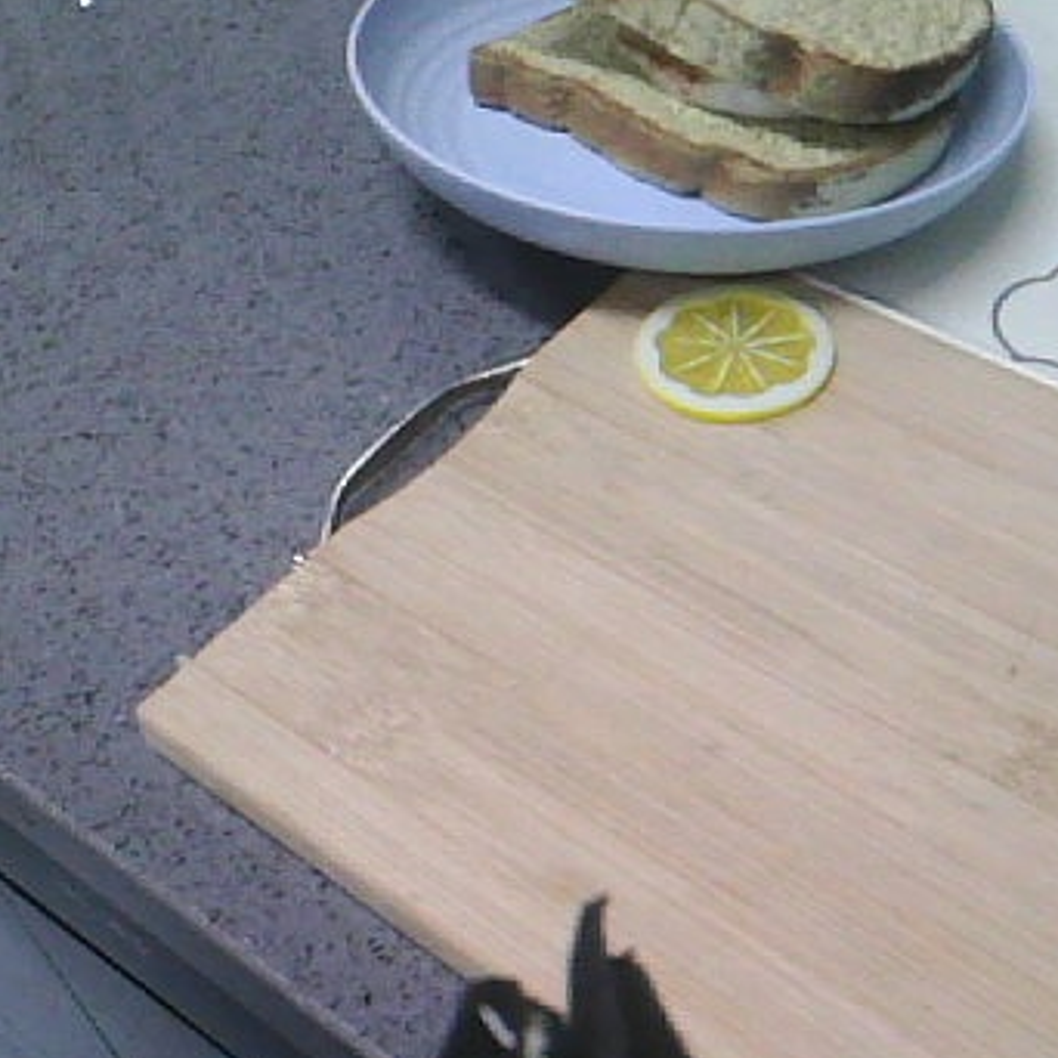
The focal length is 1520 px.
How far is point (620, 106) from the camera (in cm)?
48.4
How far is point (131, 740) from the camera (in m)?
0.395
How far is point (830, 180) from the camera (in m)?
0.464
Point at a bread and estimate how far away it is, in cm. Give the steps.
Position in the image: (564, 75)
Edges: (471, 55), (908, 182)
Apparent size = sqrt((908 - 471)**2 + (182 - 55)**2) = 455 px
True size ~ 15.2 cm
Depth = focal length * true size / apparent size = 1520 * 15.2 / 455 = 50.8 cm
